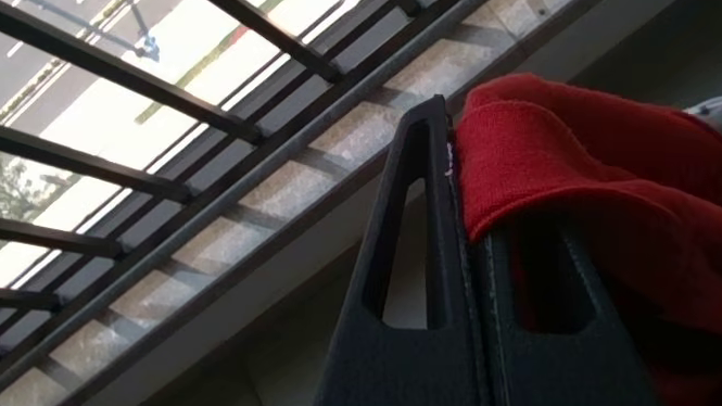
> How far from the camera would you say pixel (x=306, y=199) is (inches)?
Roughly 37.5 in from the viewpoint.
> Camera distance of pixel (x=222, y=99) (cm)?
90.6 cm or so.
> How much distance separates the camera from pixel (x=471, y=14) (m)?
0.905 m, roughly.
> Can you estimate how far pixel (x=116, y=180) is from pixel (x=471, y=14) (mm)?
Roughly 495 mm in a straight line.
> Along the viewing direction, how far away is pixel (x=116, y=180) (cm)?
87.9 cm from the camera.
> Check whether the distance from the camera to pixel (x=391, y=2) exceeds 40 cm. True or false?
true
